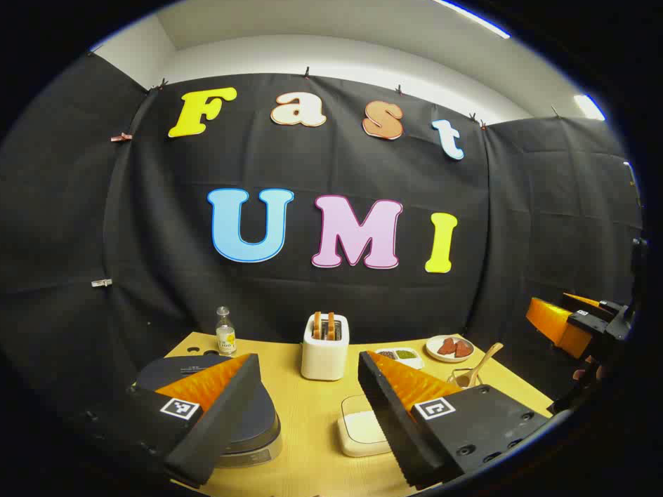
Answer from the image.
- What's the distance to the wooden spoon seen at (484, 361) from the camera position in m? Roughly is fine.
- 0.40m
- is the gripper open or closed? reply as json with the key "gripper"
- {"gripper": "open"}
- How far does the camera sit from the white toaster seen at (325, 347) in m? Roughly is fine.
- 0.54m
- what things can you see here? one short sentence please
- a table with a toaster, a bottle, a plate of food, a divided dish, a cup with a utensil and a couple of rounded appliances or containers, in front of a black curtain with colorful letters.
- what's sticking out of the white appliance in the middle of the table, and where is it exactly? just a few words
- bread slices, in the toaster's slots
